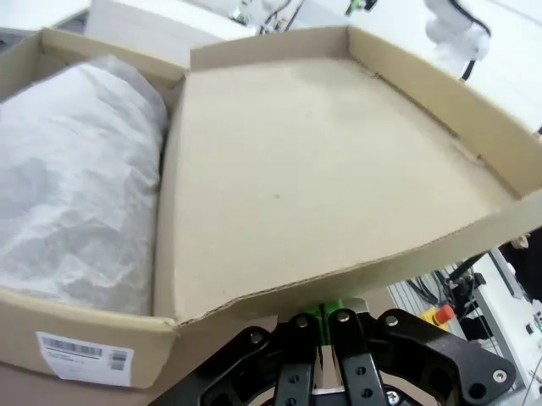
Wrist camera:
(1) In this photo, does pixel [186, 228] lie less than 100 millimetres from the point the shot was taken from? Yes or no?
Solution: No
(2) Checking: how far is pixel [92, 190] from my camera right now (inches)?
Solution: 6.7 inches
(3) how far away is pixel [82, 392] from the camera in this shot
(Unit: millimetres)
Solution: 163 millimetres
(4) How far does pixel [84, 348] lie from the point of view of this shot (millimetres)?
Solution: 120 millimetres
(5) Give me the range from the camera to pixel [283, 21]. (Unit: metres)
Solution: 2.316 metres
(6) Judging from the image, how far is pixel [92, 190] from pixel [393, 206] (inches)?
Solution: 7.1 inches
